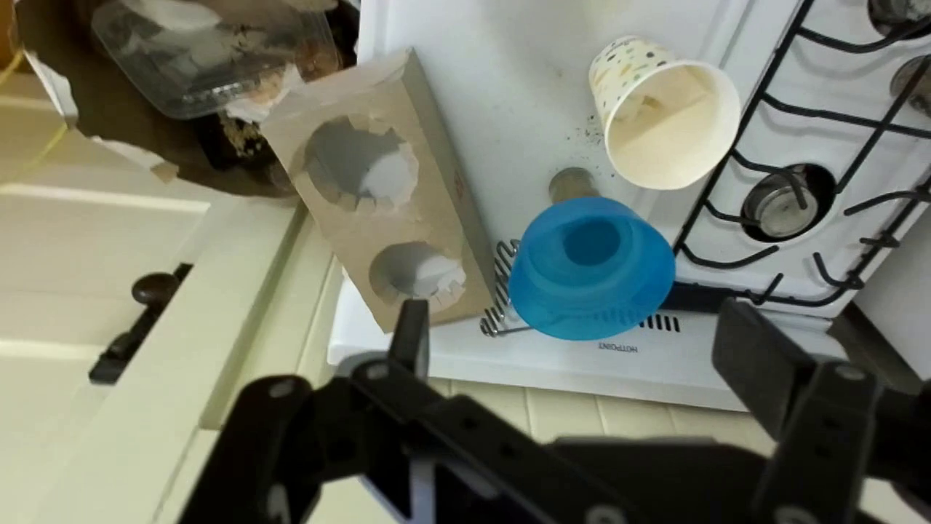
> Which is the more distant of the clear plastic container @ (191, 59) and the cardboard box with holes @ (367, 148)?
The clear plastic container
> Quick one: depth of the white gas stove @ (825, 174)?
~0.557 m
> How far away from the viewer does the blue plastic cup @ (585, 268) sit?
~0.431 m
